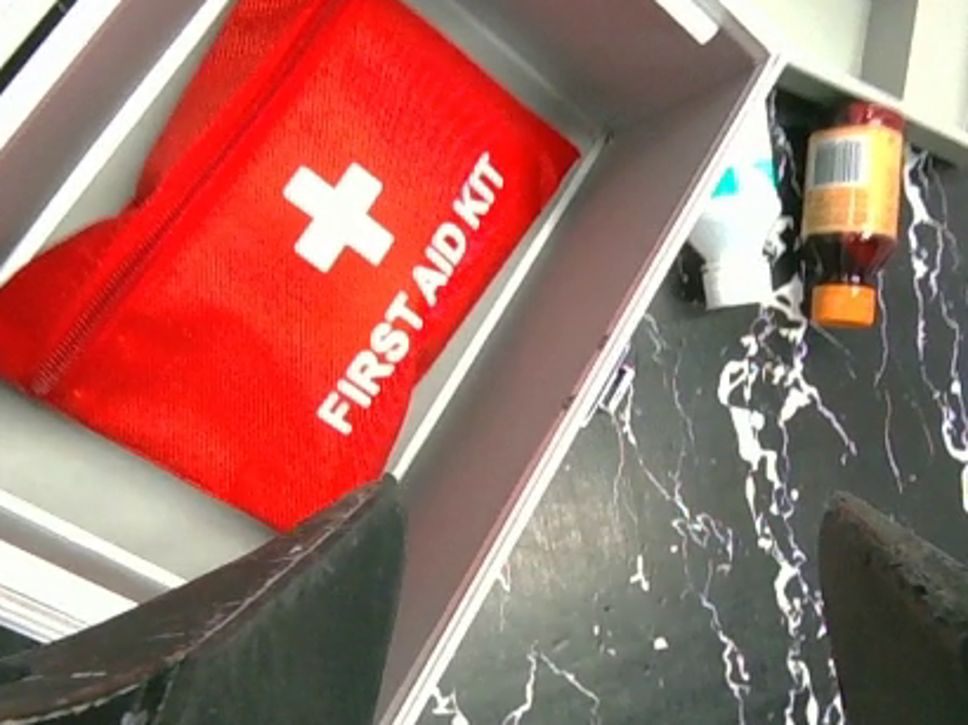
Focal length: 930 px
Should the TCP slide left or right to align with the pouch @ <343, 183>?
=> Easy: left.
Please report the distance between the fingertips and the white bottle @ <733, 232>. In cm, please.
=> The white bottle @ <733, 232> is 25.8 centimeters away.
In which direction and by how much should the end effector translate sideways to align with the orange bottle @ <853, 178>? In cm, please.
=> Maybe 10.6 centimeters to the right.
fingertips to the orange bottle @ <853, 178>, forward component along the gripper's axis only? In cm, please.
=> Around 26.0 centimeters to go.
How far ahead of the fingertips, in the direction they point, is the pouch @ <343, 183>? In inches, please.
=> 6.6 inches more.
